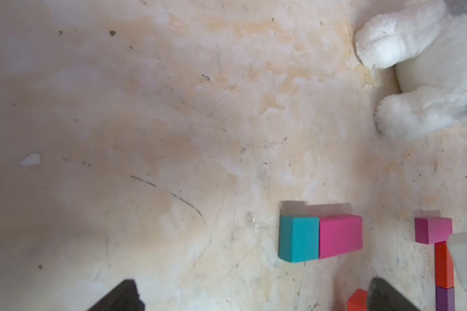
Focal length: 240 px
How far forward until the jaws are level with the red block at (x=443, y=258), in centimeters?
The red block at (x=443, y=258) is 17.8 cm ahead.

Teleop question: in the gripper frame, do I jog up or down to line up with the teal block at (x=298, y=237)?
You'd move down.

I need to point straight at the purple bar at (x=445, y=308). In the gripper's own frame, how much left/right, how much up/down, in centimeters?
Shift 26.7 cm to the right and 23.4 cm down.

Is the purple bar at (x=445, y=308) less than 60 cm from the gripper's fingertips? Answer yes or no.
Yes.

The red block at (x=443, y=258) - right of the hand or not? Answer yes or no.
Yes.

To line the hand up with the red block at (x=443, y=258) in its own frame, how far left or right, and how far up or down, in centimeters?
Aligning the claw with the red block at (x=443, y=258) in gripper coordinates takes 27.3 cm to the right and 18.5 cm down.

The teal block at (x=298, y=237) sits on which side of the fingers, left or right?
Right, that's it.

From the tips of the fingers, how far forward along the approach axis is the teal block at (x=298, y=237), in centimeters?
Estimated 6.9 cm.

